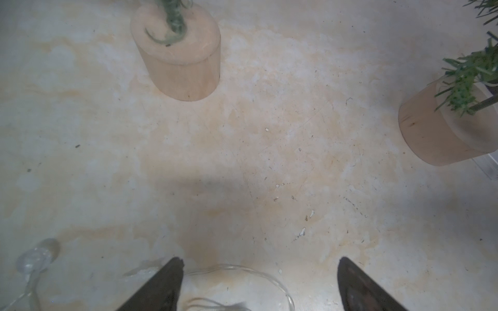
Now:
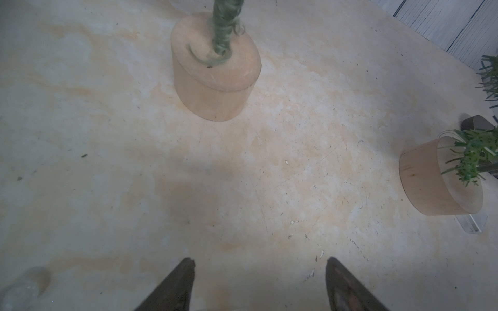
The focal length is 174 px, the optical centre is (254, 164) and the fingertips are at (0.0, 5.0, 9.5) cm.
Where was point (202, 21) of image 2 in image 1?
[156, 5]
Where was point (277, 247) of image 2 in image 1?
[263, 209]
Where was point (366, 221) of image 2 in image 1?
[361, 178]
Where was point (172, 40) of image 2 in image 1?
[132, 29]
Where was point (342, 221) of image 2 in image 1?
[333, 180]
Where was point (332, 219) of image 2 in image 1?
[321, 179]
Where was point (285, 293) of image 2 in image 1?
[275, 251]
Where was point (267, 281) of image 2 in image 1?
[255, 241]
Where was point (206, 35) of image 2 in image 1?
[162, 17]
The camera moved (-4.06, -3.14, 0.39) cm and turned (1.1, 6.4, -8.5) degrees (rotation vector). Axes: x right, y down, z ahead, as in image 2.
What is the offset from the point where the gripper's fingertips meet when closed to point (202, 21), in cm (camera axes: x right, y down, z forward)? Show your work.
Match in image 1: (156, 5)
Lens distortion: small
Without the rotation = (156, 5) rotated by (-1.1, -6.4, 8.5) degrees = (157, -14)
Disparity in x = 157 - 202 = -45 px
Pixels from centre = 157 - 254 = -97 px
Depth = (focal length × move right - pixels from centre × move ahead) / disparity = (174 × (-4.06) - (-97) × 0.39) / (-45) = (-706.44 - (-37.83)) / (-45) = -668.61 / (-45) = 14.9 cm
Right of the camera ≈ -4.4 cm
Down from the camera ≈ -11.5 cm
Offset = (right, down, depth) - fingertips = (-4.4, -11.5, 14.9) - (0.0, 5.0, 9.5) = (-4.4, -16.5, 5.4) cm
Between the fingers? no
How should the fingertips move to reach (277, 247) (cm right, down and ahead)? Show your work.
Match in image 1: (263, 209)
Lens distortion: small
Without the rotation = (263, 209) rotated by (-1.1, -6.4, 8.5) degrees = (237, 212)
Disparity in x = 237 - 277 = -40 px
Pixels from centre = 237 - 254 = -17 px
Depth = (focal length × move right - pixels from centre × move ahead) / disparity = (174 × (-4.06) - (-17) × 0.39) / (-40) = (-706.44 - (-6.63)) / (-40) = -699.81 / (-40) = 17.5 cm
Right of the camera ≈ 2.2 cm
Down from the camera ≈ 7.7 cm
Offset = (right, down, depth) - fingertips = (2.2, 7.7, 17.5) - (0.0, 5.0, 9.5) = (2.2, 2.7, 8.0) cm
Between the fingers? no
